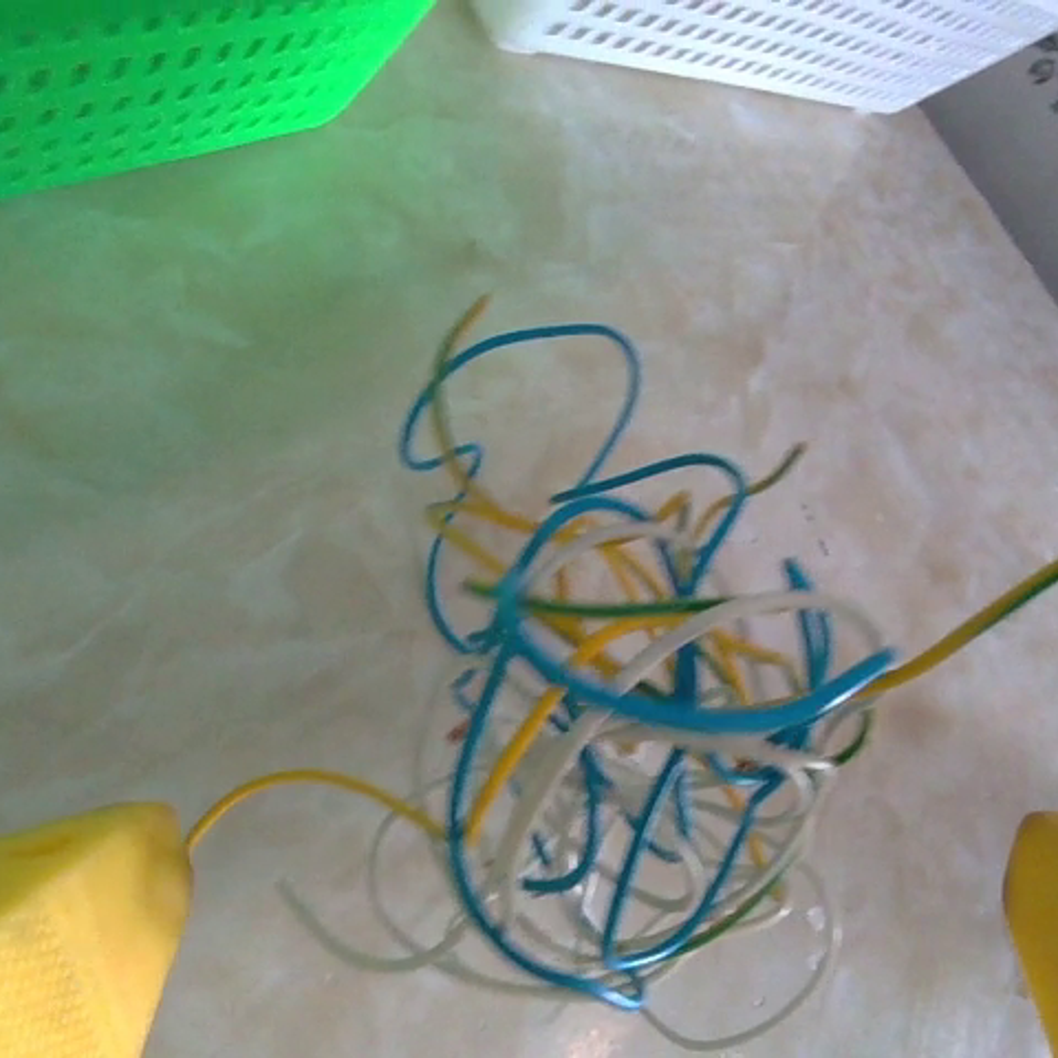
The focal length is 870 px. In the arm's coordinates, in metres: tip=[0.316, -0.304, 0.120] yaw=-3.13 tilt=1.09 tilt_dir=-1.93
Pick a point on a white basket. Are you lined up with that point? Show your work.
White basket: at (876, 56)
Where the gripper would land if lowered vertically: (298, 927)
Gap right in the image ≈ 0.172 m
Gap up in the image ≈ 0.354 m
Image right, in the arm's axes = (cos(yaw), sin(yaw)) = (cos(-3.13), sin(-3.13)) = (-1.000, -0.012)
Image up, in the arm's axes = (-sin(yaw), cos(yaw)) = (0.012, -1.000)
Move = gap right * image right + gap up * image up = 0.172 * (-1.000, -0.012) + 0.354 * (0.012, -1.000) = (-0.168, -0.356) m
New position = tip + move = (0.316, -0.304) + (-0.168, -0.356) = (0.148, -0.660) m
Length of the move = sqrt((-0.168)^2 + (-0.356)^2) = 0.394 m
Lined up (within 0.02 m)? 0.394 >= 0.02, so no
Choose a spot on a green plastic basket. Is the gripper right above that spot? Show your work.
Green plastic basket: at (23, 93)
Where the gripper would land if lowered vertically: (298, 927)
Gap right in the image ≈ -0.086 m
Gap up in the image ≈ 0.118 m
Image right, in the arm's axes = (cos(yaw), sin(yaw)) = (cos(-3.13), sin(-3.13)) = (-1.000, -0.012)
Image up, in the arm's axes = (-sin(yaw), cos(yaw)) = (0.012, -1.000)
Move = gap right * image right + gap up * image up = -0.086 * (-1.000, -0.012) + 0.118 * (0.012, -1.000) = (0.087, -0.117) m
New position = tip + move = (0.316, -0.304) + (0.087, -0.117) = (0.403, -0.421) m
Length of the move = sqrt(0.087^2 + (-0.117)^2) = 0.146 m
Lined up (within 0.02 m)? 0.146 >= 0.02, so no
